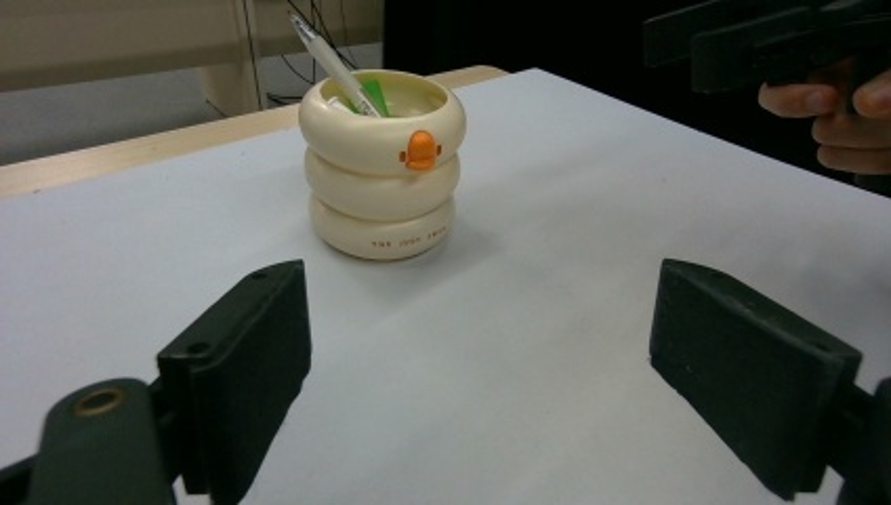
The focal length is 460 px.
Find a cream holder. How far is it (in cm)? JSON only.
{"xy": [381, 163], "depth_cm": 25.1}
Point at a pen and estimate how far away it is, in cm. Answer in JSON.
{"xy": [320, 49], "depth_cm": 26.5}
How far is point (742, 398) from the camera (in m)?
0.075
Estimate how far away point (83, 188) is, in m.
0.338
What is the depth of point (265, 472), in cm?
19.1
